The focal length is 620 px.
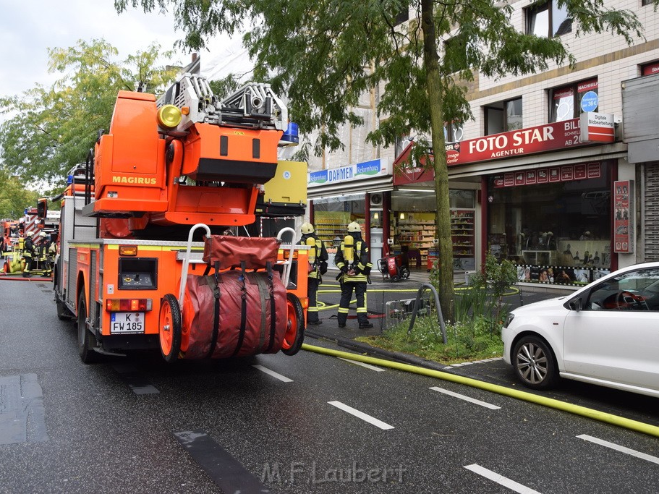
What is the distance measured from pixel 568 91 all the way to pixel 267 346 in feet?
48.7

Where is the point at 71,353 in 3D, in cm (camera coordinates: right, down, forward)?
(-356, 147, 859)

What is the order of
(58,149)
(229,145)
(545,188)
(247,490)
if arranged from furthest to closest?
(58,149)
(545,188)
(229,145)
(247,490)

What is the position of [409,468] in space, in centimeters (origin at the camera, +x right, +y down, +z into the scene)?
(57, 158, 442)

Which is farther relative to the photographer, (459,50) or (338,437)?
(459,50)

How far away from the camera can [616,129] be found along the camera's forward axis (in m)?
14.7

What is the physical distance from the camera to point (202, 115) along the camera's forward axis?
253 inches

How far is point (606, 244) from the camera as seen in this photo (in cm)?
1552

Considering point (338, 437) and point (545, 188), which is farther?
point (545, 188)

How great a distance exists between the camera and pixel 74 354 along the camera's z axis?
8.49m

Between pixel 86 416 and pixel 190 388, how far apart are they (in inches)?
51.1

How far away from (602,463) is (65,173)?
2967cm

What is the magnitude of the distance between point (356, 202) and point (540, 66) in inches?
585

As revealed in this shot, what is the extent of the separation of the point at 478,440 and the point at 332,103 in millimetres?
7136

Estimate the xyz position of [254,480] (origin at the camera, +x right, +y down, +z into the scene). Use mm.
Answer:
(-504, 1565, 4148)

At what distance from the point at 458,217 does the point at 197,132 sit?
16738mm

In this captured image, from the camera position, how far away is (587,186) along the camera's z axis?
15957 millimetres

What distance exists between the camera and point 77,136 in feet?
89.9

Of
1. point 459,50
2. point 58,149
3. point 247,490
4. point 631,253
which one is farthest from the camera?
point 58,149

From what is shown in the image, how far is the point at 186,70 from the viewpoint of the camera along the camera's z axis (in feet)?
27.4

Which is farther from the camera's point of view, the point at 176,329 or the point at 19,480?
the point at 176,329

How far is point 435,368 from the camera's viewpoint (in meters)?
7.75

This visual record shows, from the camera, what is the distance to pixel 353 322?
37.9ft
